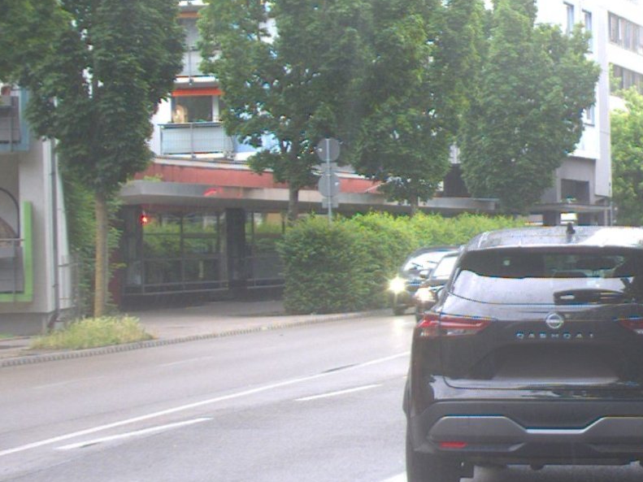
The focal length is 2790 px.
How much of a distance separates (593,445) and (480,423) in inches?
24.3

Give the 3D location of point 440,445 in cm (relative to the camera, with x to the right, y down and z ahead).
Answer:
(64, 108, 1483)

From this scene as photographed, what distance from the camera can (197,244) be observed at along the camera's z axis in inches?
3107

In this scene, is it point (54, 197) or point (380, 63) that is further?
point (380, 63)

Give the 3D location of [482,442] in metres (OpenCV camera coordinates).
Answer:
(0.85, 1.06, 14.75)

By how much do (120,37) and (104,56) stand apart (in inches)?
17.3

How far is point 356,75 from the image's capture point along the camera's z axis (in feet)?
219

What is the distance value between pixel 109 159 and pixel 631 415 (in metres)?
35.2

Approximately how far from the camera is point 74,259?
174 ft

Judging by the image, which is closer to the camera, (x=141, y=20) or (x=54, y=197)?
(x=141, y=20)

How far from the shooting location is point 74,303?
5298 cm

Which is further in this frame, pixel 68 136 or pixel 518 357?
pixel 68 136

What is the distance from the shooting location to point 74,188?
5335 centimetres

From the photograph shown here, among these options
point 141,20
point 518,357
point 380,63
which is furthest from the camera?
point 380,63

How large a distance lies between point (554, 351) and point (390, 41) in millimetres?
55164

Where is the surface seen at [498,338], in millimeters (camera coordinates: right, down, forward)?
(944, 518, 14850)

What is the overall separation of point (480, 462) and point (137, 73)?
34.0 metres

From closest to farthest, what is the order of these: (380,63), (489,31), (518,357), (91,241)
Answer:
(518,357) < (91,241) < (380,63) < (489,31)

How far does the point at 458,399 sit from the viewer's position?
14803 millimetres

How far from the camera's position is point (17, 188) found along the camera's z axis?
175 feet

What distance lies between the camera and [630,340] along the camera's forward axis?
1468 centimetres

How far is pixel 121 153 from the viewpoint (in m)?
49.3

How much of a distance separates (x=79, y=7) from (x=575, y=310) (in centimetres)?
2790
